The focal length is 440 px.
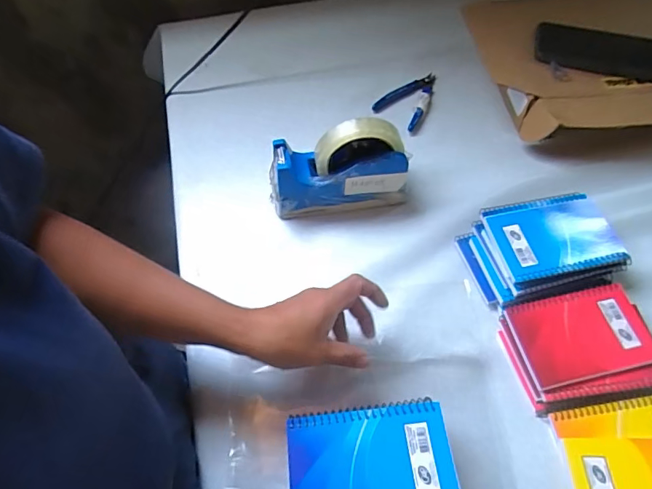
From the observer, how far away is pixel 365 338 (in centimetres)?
44.4

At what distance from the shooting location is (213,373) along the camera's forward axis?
455 mm

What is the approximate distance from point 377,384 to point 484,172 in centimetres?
29.8

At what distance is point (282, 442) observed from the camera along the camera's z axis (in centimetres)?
43.2

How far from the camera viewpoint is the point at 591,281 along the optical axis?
0.481m

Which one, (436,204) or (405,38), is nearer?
(436,204)

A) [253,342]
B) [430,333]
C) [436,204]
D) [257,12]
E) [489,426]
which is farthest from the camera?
[257,12]

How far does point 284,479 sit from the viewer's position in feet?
1.362

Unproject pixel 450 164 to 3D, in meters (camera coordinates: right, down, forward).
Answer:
(0.162, -0.105, 0.569)

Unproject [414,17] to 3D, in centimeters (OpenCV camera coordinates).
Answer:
(14.6, -37.3, 70.4)

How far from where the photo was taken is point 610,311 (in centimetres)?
45.9

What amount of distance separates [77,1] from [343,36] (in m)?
0.479

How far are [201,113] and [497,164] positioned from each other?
41.9cm

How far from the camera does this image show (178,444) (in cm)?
37.3

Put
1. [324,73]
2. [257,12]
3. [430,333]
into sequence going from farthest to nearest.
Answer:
[257,12] > [324,73] > [430,333]

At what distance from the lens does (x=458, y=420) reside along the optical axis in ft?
1.419

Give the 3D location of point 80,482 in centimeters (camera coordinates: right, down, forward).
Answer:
(-12.2, 11.8, 23.2)

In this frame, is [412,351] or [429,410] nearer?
[429,410]

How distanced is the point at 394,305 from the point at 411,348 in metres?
0.050

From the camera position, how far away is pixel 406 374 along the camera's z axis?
0.455m

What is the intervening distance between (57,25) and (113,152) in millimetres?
316

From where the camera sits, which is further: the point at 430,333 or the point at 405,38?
the point at 405,38

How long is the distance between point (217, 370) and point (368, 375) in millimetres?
151
